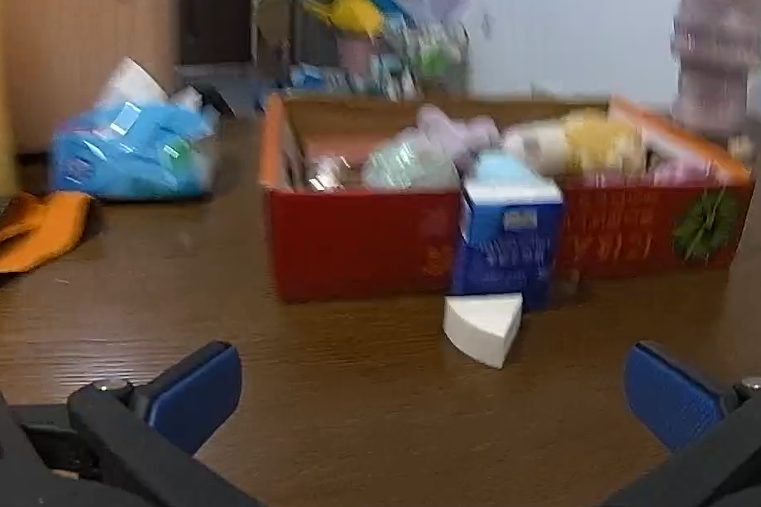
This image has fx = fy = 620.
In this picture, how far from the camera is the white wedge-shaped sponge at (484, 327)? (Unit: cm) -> 31.0 cm
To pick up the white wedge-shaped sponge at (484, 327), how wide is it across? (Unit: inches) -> 1.6 in
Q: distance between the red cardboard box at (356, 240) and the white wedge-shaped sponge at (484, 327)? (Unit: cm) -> 8.7 cm
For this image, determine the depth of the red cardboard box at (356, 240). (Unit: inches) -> 13.5 in
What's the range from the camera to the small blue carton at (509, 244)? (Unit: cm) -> 33.1 cm
